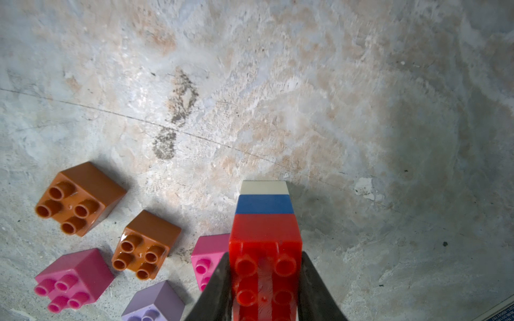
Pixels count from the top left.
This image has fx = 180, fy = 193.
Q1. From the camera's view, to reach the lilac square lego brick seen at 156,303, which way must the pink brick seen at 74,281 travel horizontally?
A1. right

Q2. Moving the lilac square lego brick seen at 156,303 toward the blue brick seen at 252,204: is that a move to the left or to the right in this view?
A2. right

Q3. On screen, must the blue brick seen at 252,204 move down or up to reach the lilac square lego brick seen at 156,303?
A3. down

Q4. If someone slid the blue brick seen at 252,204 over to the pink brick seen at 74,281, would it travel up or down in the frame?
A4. down

